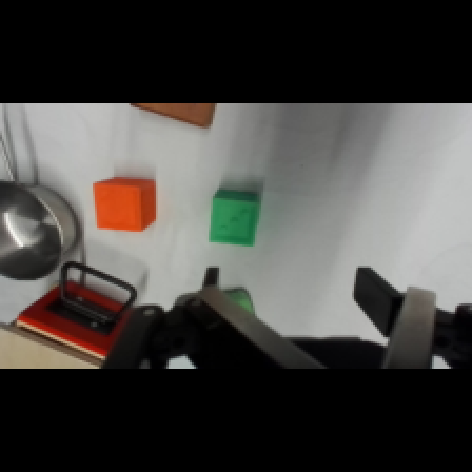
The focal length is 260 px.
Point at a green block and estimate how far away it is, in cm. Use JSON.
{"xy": [234, 218], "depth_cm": 29.4}
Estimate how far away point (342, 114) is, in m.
0.302
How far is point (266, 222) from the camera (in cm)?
34.9
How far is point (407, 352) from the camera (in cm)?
7.4
